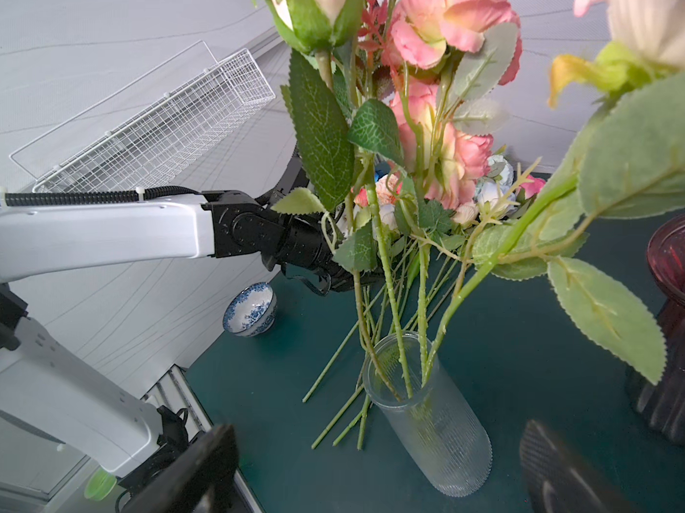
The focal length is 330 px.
Which is closer to the camera if you compare the blue-and-white bowl at pixel (x=249, y=307) and the spot at (x=555, y=510)? Answer: the spot at (x=555, y=510)
The spot at (x=474, y=163) and the spot at (x=100, y=187): which is further from the camera? Answer: the spot at (x=100, y=187)
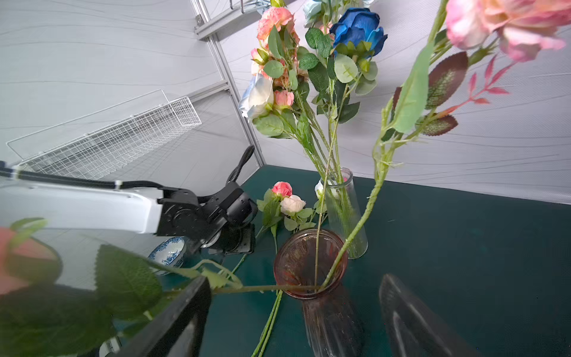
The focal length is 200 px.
Which is closer to the camera if you compare the blue-and-white bowl at pixel (x=168, y=252) and the spot at (x=368, y=300)? Answer: the spot at (x=368, y=300)
The spot at (x=342, y=31) and the spot at (x=81, y=46): which is further from the camera? Answer: the spot at (x=81, y=46)
